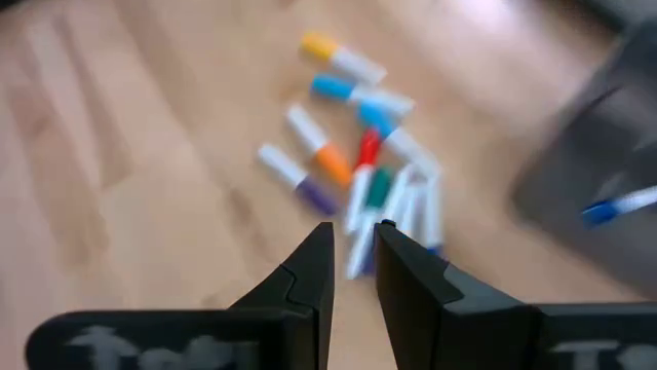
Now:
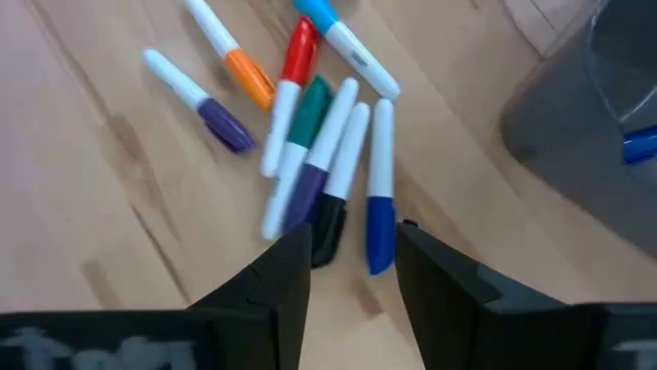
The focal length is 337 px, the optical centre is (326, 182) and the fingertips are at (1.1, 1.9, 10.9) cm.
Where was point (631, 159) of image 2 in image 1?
[598, 220]
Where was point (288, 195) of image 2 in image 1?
[365, 248]
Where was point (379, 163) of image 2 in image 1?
[431, 221]
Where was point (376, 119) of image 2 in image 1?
[426, 191]
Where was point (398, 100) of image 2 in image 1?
[440, 178]
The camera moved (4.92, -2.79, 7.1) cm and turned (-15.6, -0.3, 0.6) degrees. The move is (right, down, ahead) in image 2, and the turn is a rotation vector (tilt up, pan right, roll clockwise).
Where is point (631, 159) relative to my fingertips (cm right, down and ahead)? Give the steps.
In image 1: (598, 220)
Lens distortion: small
With the camera's turn undone = (598, 220) rotated by (15.6, 0.3, -0.6) degrees = (603, 125)
Disparity in y = 125 - 159 = -34 px
Pixels from centre = 125 - 182 = -57 px
Depth = (focal length * move down - pixels from centre * move ahead) / disparity = (337 * (-2.79) - (-57) * 7.1) / (-34) = (-940.23 - (-404.7)) / (-34) = -535.53 / (-34) = 15.8 cm
Right of the camera: about 14.6 cm
Down from the camera: about -1.1 cm
Offset = (right, down, depth) - fingertips = (14.6, -1.1, 15.8) - (1.1, 1.9, 10.9) = (13.5, -3.0, 4.9) cm
If I closed now, would that point be between the fingertips? no
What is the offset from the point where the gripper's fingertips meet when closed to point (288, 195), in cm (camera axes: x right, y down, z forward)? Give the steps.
In image 1: (365, 248)
Lens distortion: small
With the camera's turn undone = (365, 248) rotated by (15.6, 0.3, -0.6) degrees = (366, 155)
Disparity in x = 366 - 288 = 78 px
Pixels from centre = 366 - 326 = 40 px
Depth = (focal length * move right - pixels from centre * move ahead) / disparity = (337 * 4.92 - 40 * 7.1) / 78 = (1658.04 - 284) / 78 = 1374.04 / 78 = 17.6 cm
Right of the camera = (x - centre x) * depth / focal length = (288 - 326) * 17.6 / 337 = -2.0 cm
Down from the camera = (y - centre y) * depth / focal length = (195 - 182) * 17.6 / 337 = 0.7 cm
Offset = (right, down, depth) - fingertips = (-2.0, 0.7, 17.6) - (1.1, 1.9, 10.9) = (-3.1, -1.2, 6.7) cm
If I closed now, would that point be between the fingertips? no
